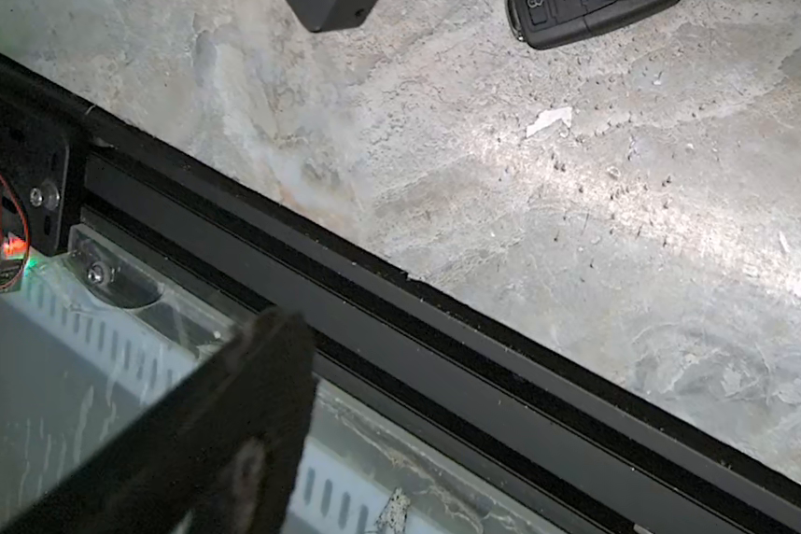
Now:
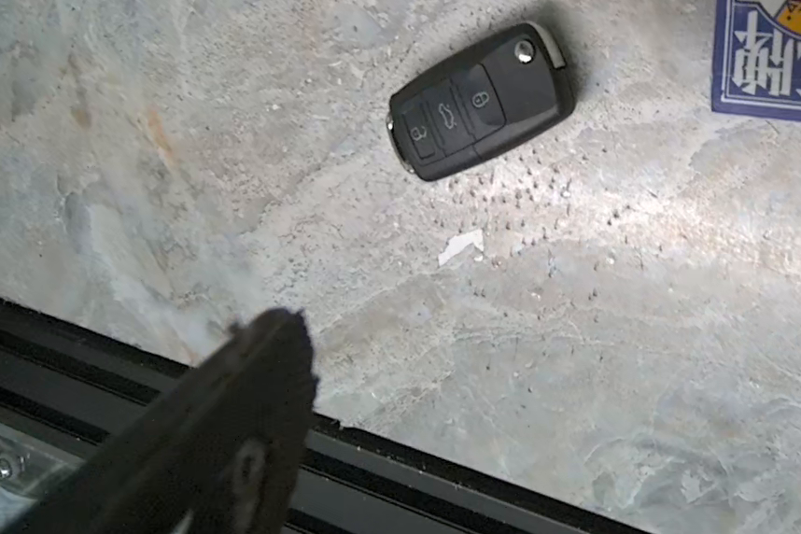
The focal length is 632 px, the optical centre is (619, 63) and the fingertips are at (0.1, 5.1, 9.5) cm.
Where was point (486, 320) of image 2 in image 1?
[562, 193]
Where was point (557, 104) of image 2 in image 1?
out of view
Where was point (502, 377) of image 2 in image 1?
[567, 250]
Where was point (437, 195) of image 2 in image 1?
[536, 70]
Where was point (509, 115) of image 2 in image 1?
out of view
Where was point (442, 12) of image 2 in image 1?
out of view
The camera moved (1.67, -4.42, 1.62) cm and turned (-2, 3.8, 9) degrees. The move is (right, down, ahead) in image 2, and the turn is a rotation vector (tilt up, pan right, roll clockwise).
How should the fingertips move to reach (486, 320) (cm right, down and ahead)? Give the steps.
In image 1: (562, 193)
Lens distortion: small
Without the rotation = (562, 193) rotated by (2, -3.8, -9) degrees = (540, 182)
Shift in y = 182 - 320 = -138 px
Pixels from centre = 182 - 63 = 119 px
Depth = (focal length · move down - pixels from centre · move ahead) / shift = (632 · (-4.42) - 119 · 1.62) / (-138) = (-2793.44 - 192.78) / (-138) = -2986.22 / (-138) = 21.6 cm
Right of the camera ≈ -4.5 cm
Down from the camera ≈ 8.2 cm
From the fingertips = (right, down, depth) - fingertips = (-4.5, 8.2, 21.6) - (0.1, 5.1, 9.5) = (-4.6, 3.1, 12.1) cm
Is that point where the fingertips would close? no
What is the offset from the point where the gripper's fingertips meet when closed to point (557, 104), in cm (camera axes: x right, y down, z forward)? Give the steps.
In image 1: out of view, so can't triangulate
Estimated depth ≈ 20.0 cm
Right of the camera = (x - centre x) · depth / focal length = (557 - 619) · 20.0 / 632 = -2.0 cm
Down from the camera = (y - centre y) · depth / focal length = (104 - 63) · 20.0 / 632 = 1.3 cm
From the fingertips = (right, down, depth) - fingertips = (-2.0, 1.3, 20.0) - (0.1, 5.1, 9.5) = (-2.1, -3.8, 10.5) cm
Is that point where the fingertips would close? no
